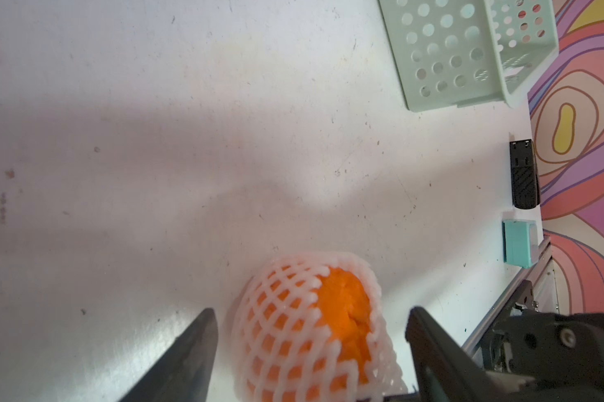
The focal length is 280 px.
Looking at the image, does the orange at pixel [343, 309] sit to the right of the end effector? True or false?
true
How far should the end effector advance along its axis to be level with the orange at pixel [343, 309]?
approx. 1.4 cm
